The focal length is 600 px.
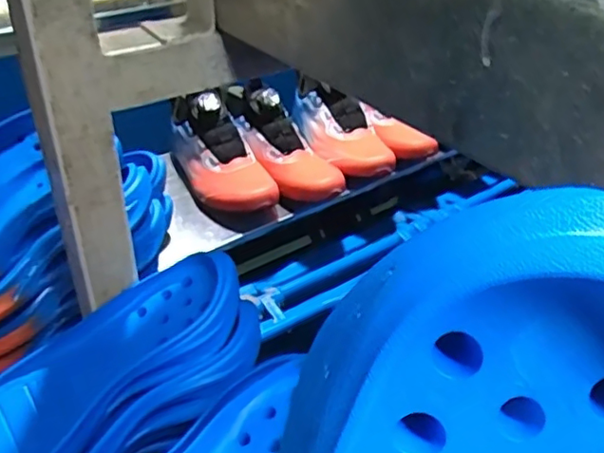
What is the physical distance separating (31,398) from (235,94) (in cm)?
54.8

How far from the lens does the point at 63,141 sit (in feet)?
1.26

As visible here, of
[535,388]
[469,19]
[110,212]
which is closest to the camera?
[535,388]

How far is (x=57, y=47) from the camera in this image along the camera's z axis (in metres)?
0.35

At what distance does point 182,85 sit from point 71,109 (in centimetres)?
7.2

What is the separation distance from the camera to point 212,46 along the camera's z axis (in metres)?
0.40

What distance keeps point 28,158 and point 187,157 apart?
22.1 centimetres

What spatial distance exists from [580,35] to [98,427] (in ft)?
1.23

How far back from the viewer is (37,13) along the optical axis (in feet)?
1.12

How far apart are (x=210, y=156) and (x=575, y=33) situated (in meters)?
0.60

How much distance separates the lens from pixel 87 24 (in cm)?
35.4

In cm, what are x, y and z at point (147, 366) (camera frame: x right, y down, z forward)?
(-10.8, 9.8, 42.2)

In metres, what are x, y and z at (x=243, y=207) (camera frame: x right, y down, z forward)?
(-0.071, -0.023, 0.727)

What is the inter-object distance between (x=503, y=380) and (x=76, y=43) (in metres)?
0.33

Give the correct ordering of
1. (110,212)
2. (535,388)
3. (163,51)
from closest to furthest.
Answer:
(535,388) < (163,51) < (110,212)

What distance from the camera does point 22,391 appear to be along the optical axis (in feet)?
1.47

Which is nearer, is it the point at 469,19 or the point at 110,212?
the point at 469,19

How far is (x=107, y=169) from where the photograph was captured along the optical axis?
413 millimetres

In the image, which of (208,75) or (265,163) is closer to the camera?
(208,75)

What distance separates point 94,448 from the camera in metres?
0.41

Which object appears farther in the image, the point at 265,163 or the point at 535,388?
the point at 265,163

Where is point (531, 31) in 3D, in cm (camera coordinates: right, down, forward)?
(8.6, -7.3, 22.2)

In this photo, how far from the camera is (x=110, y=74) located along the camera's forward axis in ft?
1.23
